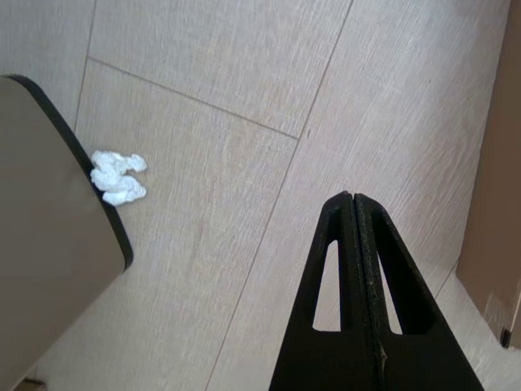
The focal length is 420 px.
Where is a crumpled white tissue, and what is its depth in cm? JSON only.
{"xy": [118, 177], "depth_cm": 39.6}
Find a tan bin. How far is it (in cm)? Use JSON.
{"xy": [4, 245], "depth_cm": 29.2}
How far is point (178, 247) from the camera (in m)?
0.442
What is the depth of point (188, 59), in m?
0.371
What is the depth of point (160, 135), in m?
0.397
